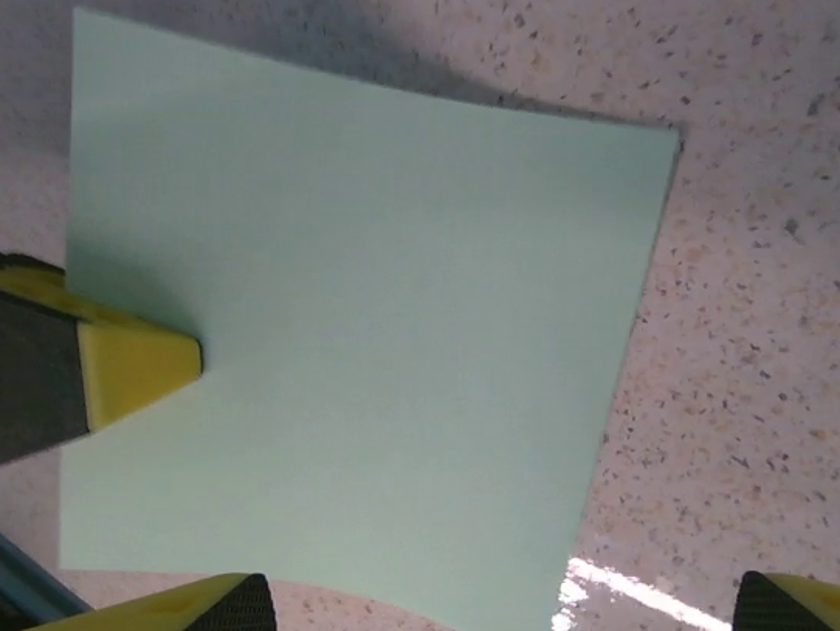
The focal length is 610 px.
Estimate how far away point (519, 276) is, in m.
0.21
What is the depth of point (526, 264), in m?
0.21
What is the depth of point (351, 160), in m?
0.21
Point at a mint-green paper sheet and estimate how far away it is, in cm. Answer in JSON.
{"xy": [405, 272], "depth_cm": 21.6}
